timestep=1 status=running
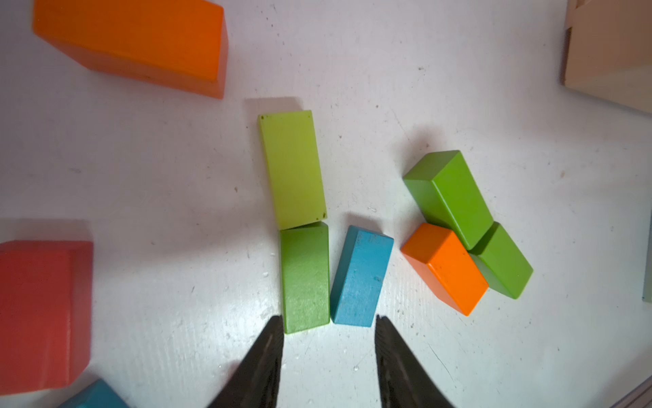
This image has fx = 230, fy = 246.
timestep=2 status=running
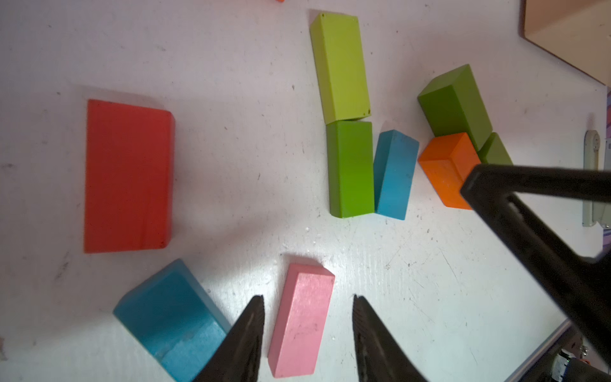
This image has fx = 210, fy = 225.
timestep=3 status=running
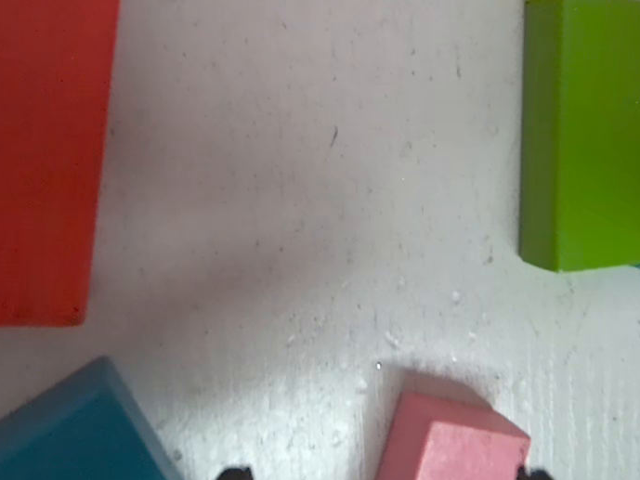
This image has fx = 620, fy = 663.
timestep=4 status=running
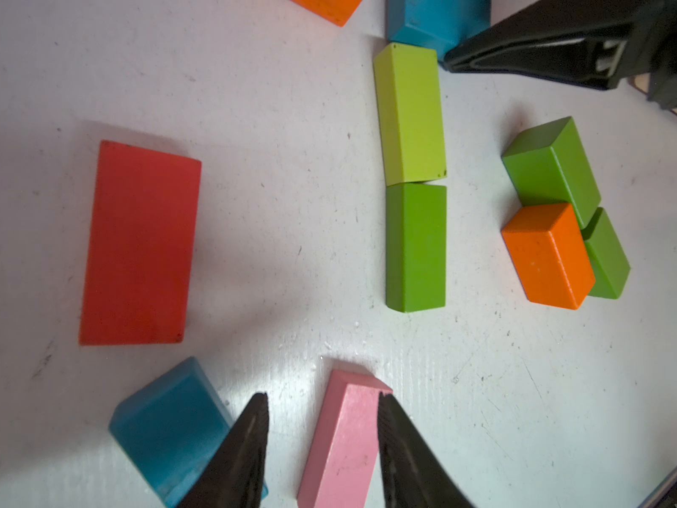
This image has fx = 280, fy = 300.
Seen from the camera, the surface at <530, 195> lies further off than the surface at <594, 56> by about 5 cm.
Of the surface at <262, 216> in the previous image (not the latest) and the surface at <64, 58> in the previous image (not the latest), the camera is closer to the surface at <64, 58> in the previous image (not the latest).
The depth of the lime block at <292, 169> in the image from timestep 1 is 13 cm.
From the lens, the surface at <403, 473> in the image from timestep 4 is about 7 cm away.
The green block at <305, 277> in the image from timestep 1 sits 14 cm from the camera.
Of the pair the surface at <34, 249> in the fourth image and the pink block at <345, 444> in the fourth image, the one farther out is the pink block at <345, 444> in the fourth image.
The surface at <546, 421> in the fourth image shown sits 24 cm from the camera.
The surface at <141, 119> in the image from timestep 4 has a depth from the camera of 10 cm.
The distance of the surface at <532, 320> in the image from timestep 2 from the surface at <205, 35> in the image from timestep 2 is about 49 cm.
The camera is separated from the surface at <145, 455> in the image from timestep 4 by 9 cm.
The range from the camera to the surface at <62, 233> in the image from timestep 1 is 11 cm.
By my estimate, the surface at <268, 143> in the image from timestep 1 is 12 cm from the camera.
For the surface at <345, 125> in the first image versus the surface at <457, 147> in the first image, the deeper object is the surface at <457, 147> in the first image.
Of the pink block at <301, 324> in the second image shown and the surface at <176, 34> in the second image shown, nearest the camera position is the surface at <176, 34> in the second image shown.
